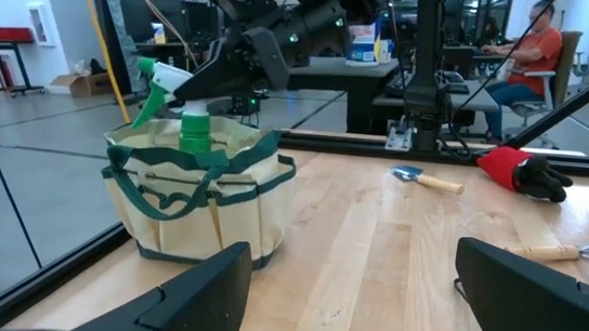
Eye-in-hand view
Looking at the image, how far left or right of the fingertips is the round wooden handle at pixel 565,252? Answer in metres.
right 0.278 metres
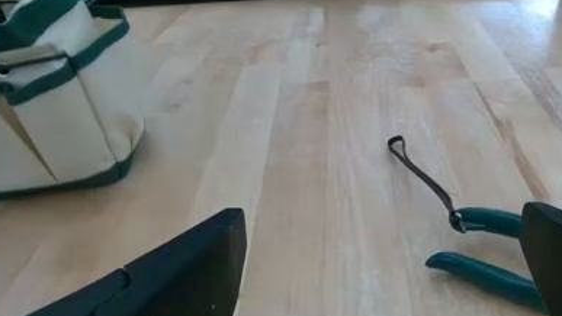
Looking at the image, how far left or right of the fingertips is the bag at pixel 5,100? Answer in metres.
left 0.198 metres
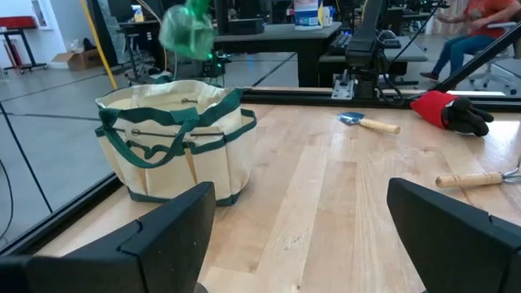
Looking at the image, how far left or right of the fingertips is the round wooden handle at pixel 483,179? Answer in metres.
right 0.276 metres
